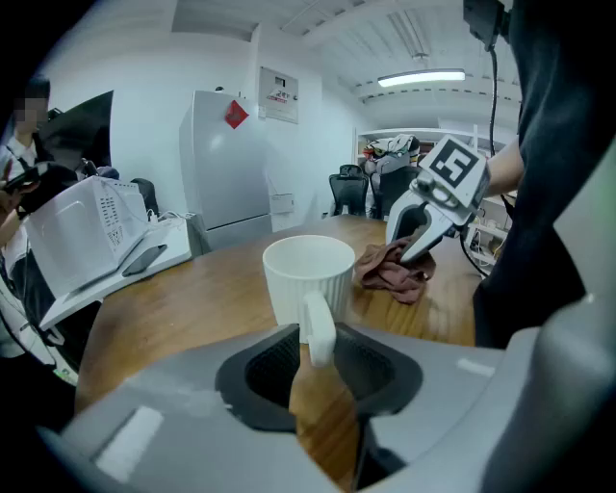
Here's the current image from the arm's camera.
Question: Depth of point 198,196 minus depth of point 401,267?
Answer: 18.8 inches

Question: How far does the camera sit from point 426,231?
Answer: 7.1 inches

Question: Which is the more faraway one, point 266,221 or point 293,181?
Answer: point 293,181

